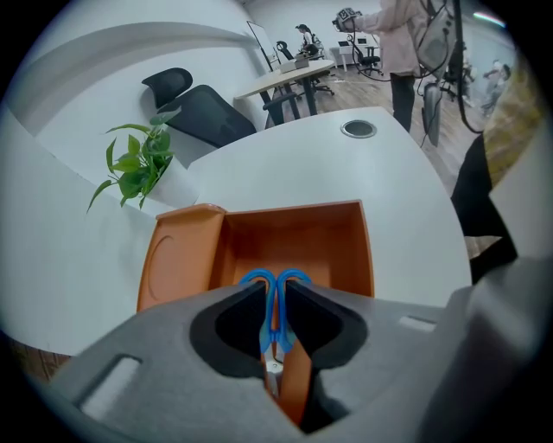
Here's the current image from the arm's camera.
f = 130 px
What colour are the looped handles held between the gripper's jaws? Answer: The looped handles are blue.
How far back from the lens is the point at column 219, row 142, in m? Answer: 0.561 m
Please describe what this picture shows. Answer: A gripper holds an item with looped handles above an open box on a table, with a potted plant nearby and people, chairs and another table in the room behind.
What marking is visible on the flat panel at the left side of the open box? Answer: A curved, rounded outline
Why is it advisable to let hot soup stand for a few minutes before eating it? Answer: Letting it stand allows it to cool, so that it is less likely to burn the mouth.
How far is the open orange container near column 260, row 234 from where the picture was taken, in m? Answer: 0.158 m
